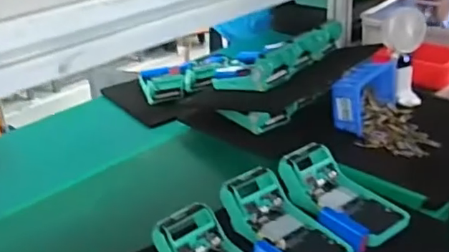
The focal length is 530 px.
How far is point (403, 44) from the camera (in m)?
0.977
